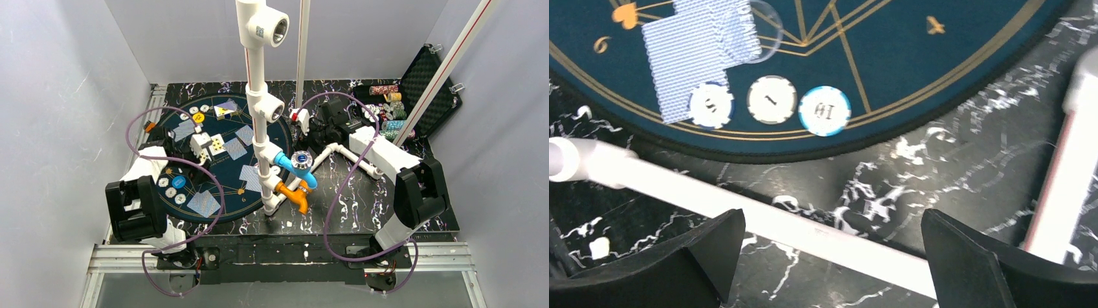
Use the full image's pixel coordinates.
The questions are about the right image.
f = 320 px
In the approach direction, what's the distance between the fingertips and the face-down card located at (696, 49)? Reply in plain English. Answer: Along where the gripper points, the separation between its tips and the face-down card located at (696, 49) is 17.3 cm.
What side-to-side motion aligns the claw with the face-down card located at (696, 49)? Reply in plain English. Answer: I need to move sideways to line up with the face-down card located at (696, 49), and the move is 11.4 cm left.
